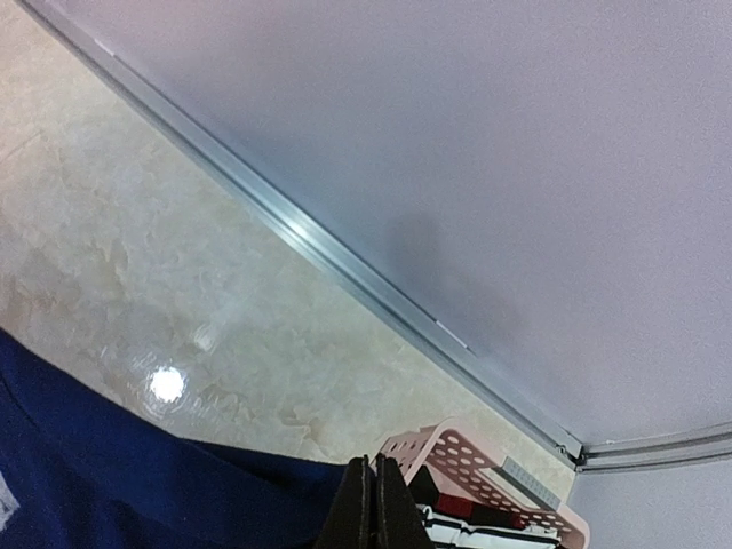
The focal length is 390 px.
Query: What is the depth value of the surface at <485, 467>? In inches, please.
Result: The camera is separated from the surface at <485, 467> by 10.2 inches.
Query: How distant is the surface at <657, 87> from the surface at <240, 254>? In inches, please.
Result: The surface at <240, 254> and the surface at <657, 87> sit about 12.4 inches from each other.
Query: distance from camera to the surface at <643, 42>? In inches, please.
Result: The surface at <643, 42> is at a depth of 5.3 inches.
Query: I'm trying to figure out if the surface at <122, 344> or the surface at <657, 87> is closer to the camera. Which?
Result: In the comparison between the surface at <122, 344> and the surface at <657, 87>, the closer to the camera is the surface at <657, 87>.
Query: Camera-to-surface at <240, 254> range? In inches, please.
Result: The camera is separated from the surface at <240, 254> by 12.4 inches.
